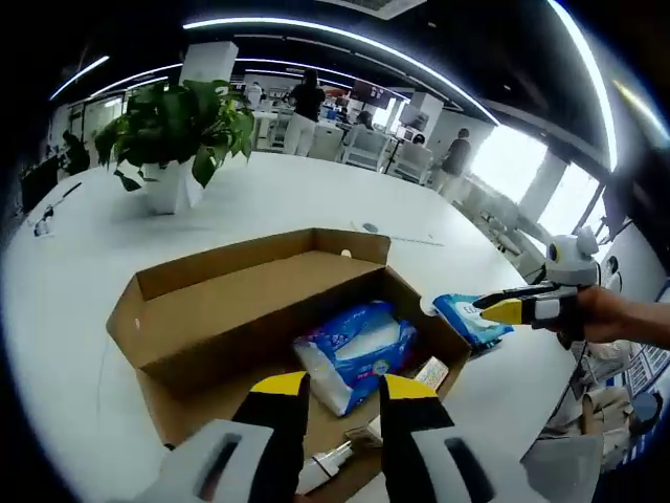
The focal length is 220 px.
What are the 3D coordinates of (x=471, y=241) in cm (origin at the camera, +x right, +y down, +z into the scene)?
(48.3, -11.8, 73.7)

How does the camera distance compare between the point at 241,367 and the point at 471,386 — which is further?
the point at 471,386

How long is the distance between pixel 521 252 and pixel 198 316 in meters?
2.641

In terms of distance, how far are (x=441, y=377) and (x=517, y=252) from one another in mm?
2606

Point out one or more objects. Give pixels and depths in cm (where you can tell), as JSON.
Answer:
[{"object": "white card", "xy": [429, 369], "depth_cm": 20.9}, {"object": "open brown cardboard shoe box", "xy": [209, 314], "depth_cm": 17.3}, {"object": "potted plant", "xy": [178, 126]}, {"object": "white table", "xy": [84, 272]}, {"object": "blue soft pack", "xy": [356, 351], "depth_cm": 21.2}]

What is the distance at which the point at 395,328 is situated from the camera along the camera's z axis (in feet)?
0.804

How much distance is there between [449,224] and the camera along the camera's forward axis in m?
0.785

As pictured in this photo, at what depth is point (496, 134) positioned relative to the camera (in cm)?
315.5

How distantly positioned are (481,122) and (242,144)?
17.873 ft

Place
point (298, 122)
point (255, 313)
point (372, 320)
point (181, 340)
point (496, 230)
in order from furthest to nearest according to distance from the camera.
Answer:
1. point (496, 230)
2. point (298, 122)
3. point (372, 320)
4. point (255, 313)
5. point (181, 340)

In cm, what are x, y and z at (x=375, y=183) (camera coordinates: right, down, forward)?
(12.5, -36.3, 84.9)

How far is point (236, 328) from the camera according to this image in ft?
0.526

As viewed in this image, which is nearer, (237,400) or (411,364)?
(237,400)

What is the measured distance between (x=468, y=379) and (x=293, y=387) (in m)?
0.320

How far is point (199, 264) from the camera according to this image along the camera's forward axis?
24.9 cm

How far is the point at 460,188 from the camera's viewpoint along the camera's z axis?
3296mm

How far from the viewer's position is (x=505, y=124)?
9.509ft

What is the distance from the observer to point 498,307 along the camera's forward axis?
185 millimetres
